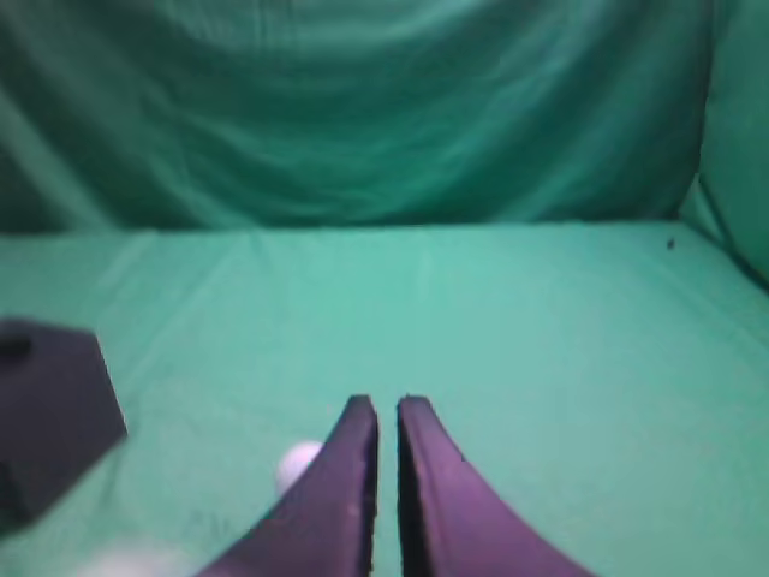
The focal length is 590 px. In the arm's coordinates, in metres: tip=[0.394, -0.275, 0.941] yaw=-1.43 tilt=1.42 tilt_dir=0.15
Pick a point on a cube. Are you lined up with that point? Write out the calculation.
Cube: at (54, 409)
Going straight down, the gripper lands: below the image
Offset right in the image ~ -0.210 m
Offset up in the image ~ 0.177 m
Image right, in the arm's axes = (cos(yaw), sin(yaw)) = (cos(-1.43), sin(-1.43)) = (0.140, -0.990)
Image up, in the arm's axes = (-sin(yaw), cos(yaw)) = (0.990, 0.140)
Move = offset right * image right + offset up * image up = -0.210 * (0.140, -0.990) + 0.177 * (0.990, 0.140) = (0.146, 0.233) m
New position = tip + move = (0.394, -0.275) + (0.146, 0.233) = (0.540, -0.042) m
Length of the move = sqrt(0.146**2 + 0.233**2) = 0.275 m
Lined up (within 0.02 m)? 0.275 >= 0.02, so no
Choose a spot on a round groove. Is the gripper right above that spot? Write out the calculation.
Round groove: at (15, 346)
Going straight down, the gripper lands: below the image
Offset right in the image ~ -0.220 m
Offset up in the image ~ 0.184 m
Image right, in the arm's axes = (cos(yaw), sin(yaw)) = (cos(-1.43), sin(-1.43)) = (0.140, -0.990)
Image up, in the arm's axes = (-sin(yaw), cos(yaw)) = (0.990, 0.140)
Move = offset right * image right + offset up * image up = -0.220 * (0.140, -0.990) + 0.184 * (0.990, 0.140) = (0.151, 0.244) m
New position = tip + move = (0.394, -0.275) + (0.151, 0.244) = (0.545, -0.031) m
Length of the move = sqrt(0.151**2 + 0.244**2) = 0.287 m
Lined up (within 0.02 m)? 0.287 >= 0.02, so no
